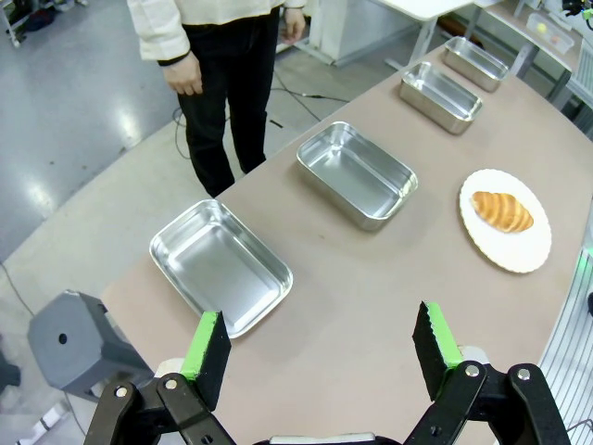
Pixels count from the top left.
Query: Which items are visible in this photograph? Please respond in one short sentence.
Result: The photograph shows metal trays, a croissant on a white plate, a table, a standing person and black grippers with green pads.
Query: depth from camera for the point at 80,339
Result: 800 millimetres
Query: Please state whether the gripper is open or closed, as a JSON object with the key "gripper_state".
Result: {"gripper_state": "open"}
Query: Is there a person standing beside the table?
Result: Yes, a person is standing beside the table.
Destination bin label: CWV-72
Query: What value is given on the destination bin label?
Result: CWV-72
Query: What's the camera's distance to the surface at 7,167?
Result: 1610 millimetres
